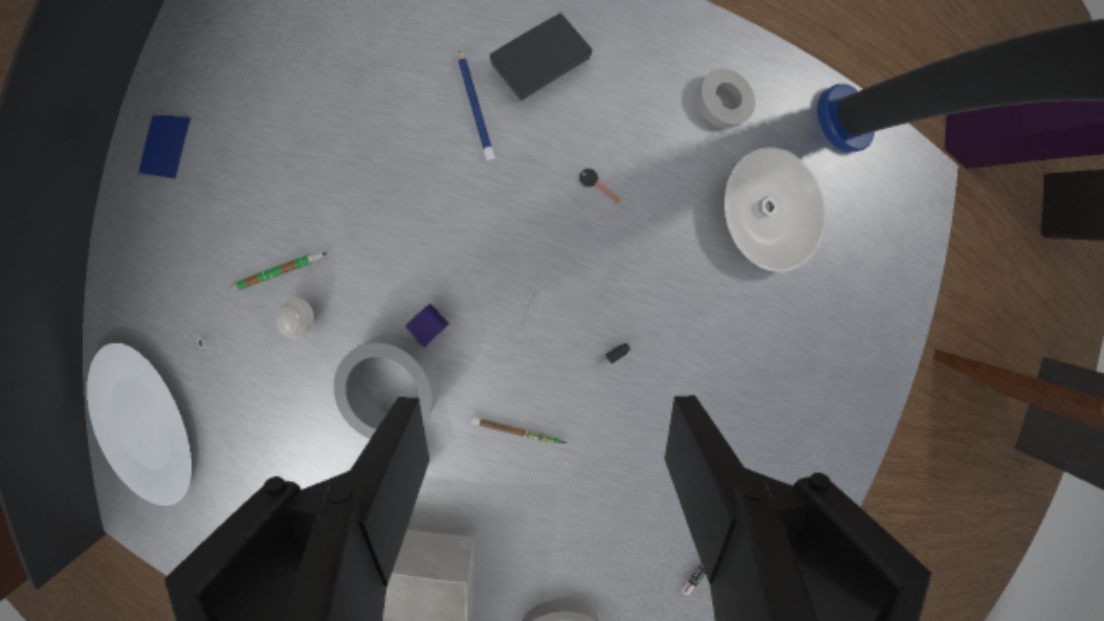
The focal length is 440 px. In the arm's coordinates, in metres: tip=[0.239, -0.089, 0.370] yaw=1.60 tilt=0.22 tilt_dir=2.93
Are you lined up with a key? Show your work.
Key: pixel (597, 183)
Spot straight below the gripper: (528, 300)
Gap right in the picture ≈ 0.071 m
Gap up in the picture ≈ 0.118 m
Picture right, in the arm's axes = (cos(yaw), sin(yaw)) = (cos(1.60), sin(1.60)) = (-0.029, 1.000)
Picture up, in the arm's axes = (-sin(yaw), cos(yaw)) = (-1.000, -0.029)
Move = gap right × picture right + gap up × picture up = 0.071 × (-0.029, 1.000) + 0.118 × (-1.000, -0.029) = (-0.120, 0.068) m
Goal = tip + move = (0.239, -0.089) + (-0.120, 0.068) = (0.119, -0.021) m
Length of the move = √((-0.120)² + 0.068²) = 0.138 m
Lined up (within 0.02 m)? 0.138 ≥ 0.02, so no
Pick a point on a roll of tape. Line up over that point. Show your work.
Roll of tape: pixel (354, 388)
Spot straight below the gripper: (528, 300)
Gap right in the picture ≈ -0.184 m
Gap up in the picture ≈ -0.087 m
Picture right, in the arm's axes = (cos(yaw), sin(yaw)) = (cos(1.60), sin(1.60)) = (-0.029, 1.000)
Picture up, in the arm's axes = (-sin(yaw), cos(yaw)) = (-1.000, -0.029)
Move = gap right × picture right + gap up × picture up = -0.184 × (-0.029, 1.000) + (-0.087) × (-1.000, -0.029) = (0.092, -0.181) m
Goal = tip + move = (0.239, -0.089) + (0.092, -0.181) = (0.331, -0.270) m
Length of the move = √(0.092² + (-0.181)²) = 0.203 m
Lined up before the move (within 0.02 m)? 0.203 ≥ 0.02, so no
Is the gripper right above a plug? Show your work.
Plug: pixel (616, 354)
Spot straight below the gripper: (528, 300)
Gap right in the picture ≈ 0.089 m
Gap up in the picture ≈ -0.057 m
Picture right, in the arm's axes = (cos(yaw), sin(yaw)) = (cos(1.60), sin(1.60)) = (-0.029, 1.000)
Picture up, in the arm's axes = (-sin(yaw), cos(yaw)) = (-1.000, -0.029)
Move = gap right × picture right + gap up × picture up = 0.089 × (-0.029, 1.000) + (-0.057) × (-1.000, -0.029) = (0.054, 0.091) m
Goal = tip + move = (0.239, -0.089) + (0.054, 0.091) = (0.293, 0.002) m
Length of the move = √(0.054² + 0.091²) = 0.106 m
Lined up (within 0.02 m)? 0.106 ≥ 0.02, so no
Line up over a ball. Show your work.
Ball: pixel (294, 318)
Spot straight below the gripper: (528, 300)
Gap right in the picture ≈ -0.239 m
Gap up in the picture ≈ -0.010 m
Picture right, in the arm's axes = (cos(yaw), sin(yaw)) = (cos(1.60), sin(1.60)) = (-0.029, 1.000)
Picture up, in the arm's axes = (-sin(yaw), cos(yaw)) = (-1.000, -0.029)
Move = gap right × picture right + gap up × picture up = -0.239 × (-0.029, 1.000) + (-0.010) × (-1.000, -0.029) = (0.017, -0.239) m
Goal = tip + move = (0.239, -0.089) + (0.017, -0.239) = (0.256, -0.328) m
Length of the move = √(0.017² + (-0.239)²) = 0.240 m
Lined up before the move (within 0.02 m)? 0.240 ≥ 0.02, so no
